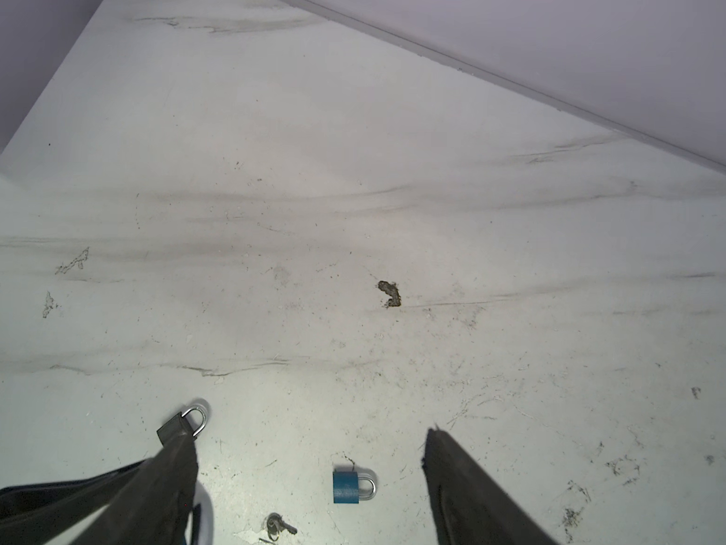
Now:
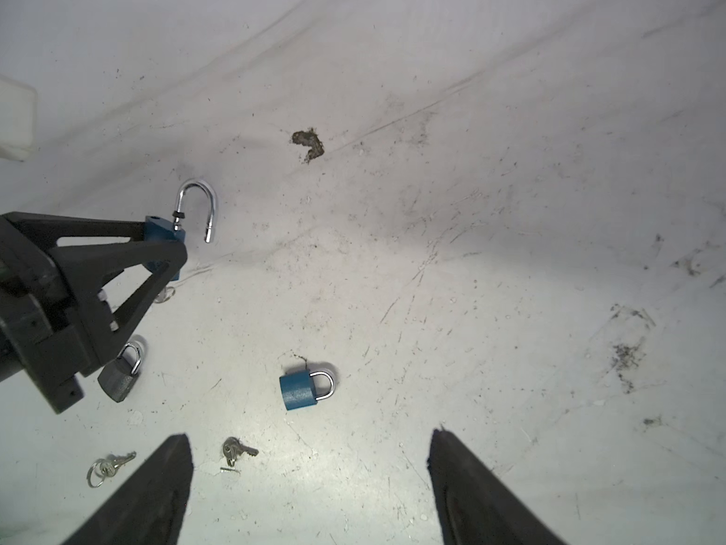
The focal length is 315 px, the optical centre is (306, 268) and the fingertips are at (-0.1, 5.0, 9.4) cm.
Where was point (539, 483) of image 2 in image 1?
out of view
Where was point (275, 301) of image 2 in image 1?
[337, 407]
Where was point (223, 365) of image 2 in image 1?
[281, 448]
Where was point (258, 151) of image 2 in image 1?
[348, 283]
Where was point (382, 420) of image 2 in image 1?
[404, 526]
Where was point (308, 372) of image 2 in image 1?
[355, 475]
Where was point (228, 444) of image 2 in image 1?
[271, 519]
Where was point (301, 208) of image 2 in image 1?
[374, 341]
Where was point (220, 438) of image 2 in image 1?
[264, 512]
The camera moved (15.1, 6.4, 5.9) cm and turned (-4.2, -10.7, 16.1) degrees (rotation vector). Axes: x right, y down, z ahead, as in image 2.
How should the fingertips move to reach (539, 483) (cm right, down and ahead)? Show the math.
Same point in image 1: out of view, so can't triangulate
Estimated depth: about 20.0 cm
Right of the camera: about 14.8 cm
Down from the camera: about 12.8 cm
From the fingertips = (right, down, depth) - fingertips = (14.8, 12.8, 20.0) - (-0.1, 5.0, 9.4) = (14.9, 7.8, 10.6) cm
Would the fingertips close on that exact spot? no
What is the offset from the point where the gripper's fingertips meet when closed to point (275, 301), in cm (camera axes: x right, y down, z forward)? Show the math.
Same point in image 1: (337, 407)
Lens distortion: small
Corrected for the turn = (337, 407) rotated by (4.2, 10.7, -16.1) degrees = (431, 364)
Parallax in x = 431 - 275 = 156 px
Pixels from centre = 431 - 306 = 125 px
Depth = (focal length * move right - pixels from centre * move ahead) / parallax = (315 * 15.1 - 125 * 5.9) / 156 = (4756.5 - 737.5) / 156 = 4019 / 156 = 25.8 cm
Right of the camera: about -2.6 cm
Down from the camera: about 2.5 cm
From the fingertips = (right, down, depth) - fingertips = (-2.6, 2.5, 25.8) - (-0.1, 5.0, 9.4) = (-2.5, -2.5, 16.4) cm
Would the fingertips close on that exact spot? no
